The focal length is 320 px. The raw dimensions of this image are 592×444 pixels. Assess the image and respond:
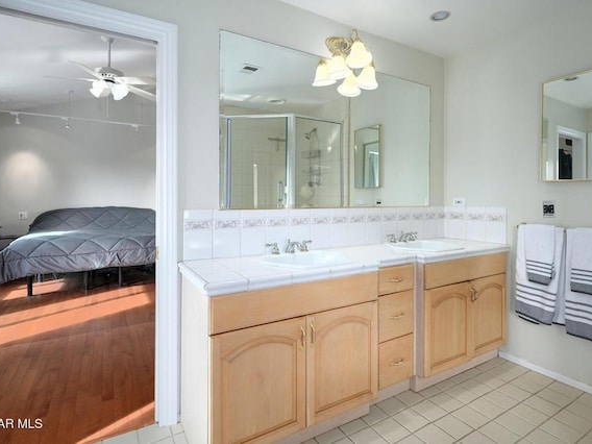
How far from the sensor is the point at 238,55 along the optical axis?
190 cm

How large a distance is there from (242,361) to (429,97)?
2548mm

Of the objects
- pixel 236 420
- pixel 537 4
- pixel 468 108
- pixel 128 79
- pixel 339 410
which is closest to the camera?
pixel 236 420

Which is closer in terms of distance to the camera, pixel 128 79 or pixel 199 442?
pixel 199 442

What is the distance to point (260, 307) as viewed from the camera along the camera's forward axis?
1380 mm

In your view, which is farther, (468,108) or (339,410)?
(468,108)

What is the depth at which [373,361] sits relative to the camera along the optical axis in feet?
5.66

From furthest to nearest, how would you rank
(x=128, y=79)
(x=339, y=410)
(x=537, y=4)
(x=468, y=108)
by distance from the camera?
(x=128, y=79) > (x=468, y=108) > (x=537, y=4) > (x=339, y=410)

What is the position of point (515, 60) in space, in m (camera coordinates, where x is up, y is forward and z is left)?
(1.17, 2.34, -1.60)

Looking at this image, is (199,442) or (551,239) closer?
(199,442)

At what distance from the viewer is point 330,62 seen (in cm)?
207

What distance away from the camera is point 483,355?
2.36 meters

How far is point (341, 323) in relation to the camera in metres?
1.61

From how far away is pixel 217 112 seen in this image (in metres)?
1.84

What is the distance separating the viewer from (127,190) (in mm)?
5791

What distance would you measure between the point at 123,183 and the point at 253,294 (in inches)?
210

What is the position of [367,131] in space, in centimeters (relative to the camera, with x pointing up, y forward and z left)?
(69, 247, -55)

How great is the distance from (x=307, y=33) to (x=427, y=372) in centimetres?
227

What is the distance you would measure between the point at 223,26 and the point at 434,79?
1850mm

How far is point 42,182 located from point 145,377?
456 cm

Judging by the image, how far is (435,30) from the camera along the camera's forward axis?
7.76 feet

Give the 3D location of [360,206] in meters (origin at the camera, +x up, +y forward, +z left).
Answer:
(0.11, 2.40, -0.48)

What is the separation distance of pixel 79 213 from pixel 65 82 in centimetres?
209
